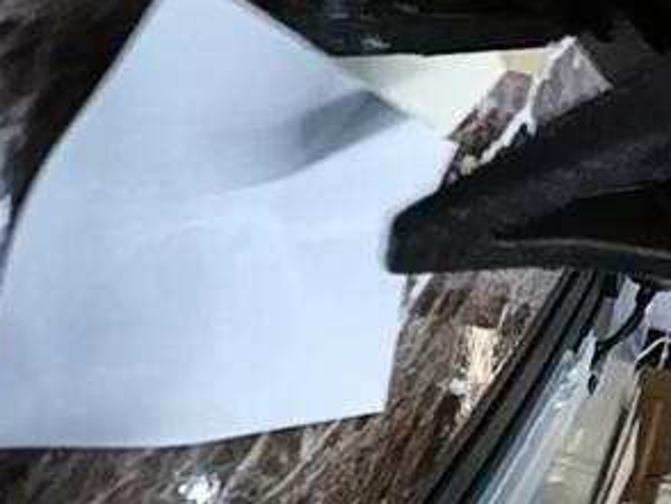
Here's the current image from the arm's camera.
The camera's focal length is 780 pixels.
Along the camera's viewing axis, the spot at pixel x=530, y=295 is 0.317 meters out.
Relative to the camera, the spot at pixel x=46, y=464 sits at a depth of 0.103 meters.
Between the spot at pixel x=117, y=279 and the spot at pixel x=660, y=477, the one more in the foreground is the spot at pixel x=117, y=279.
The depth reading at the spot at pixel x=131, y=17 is 0.100 meters.
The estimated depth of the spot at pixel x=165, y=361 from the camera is 0.121 meters.
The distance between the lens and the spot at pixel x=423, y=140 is 0.178 meters.
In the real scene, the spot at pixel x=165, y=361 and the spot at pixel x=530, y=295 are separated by 0.223 meters, point to point.
